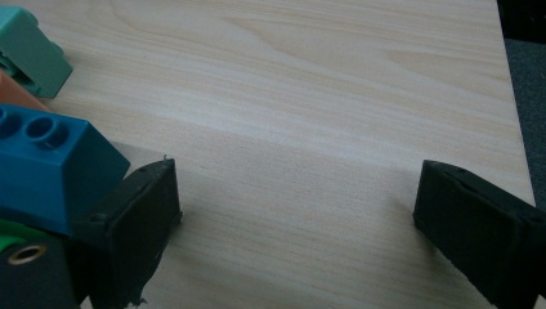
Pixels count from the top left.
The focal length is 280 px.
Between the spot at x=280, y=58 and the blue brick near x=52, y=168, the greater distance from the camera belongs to the spot at x=280, y=58.
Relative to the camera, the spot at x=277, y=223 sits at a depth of four inches.
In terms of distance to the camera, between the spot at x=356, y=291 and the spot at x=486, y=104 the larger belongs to the spot at x=486, y=104.
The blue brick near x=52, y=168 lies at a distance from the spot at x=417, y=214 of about five inches.
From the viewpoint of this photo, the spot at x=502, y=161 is four inches away.
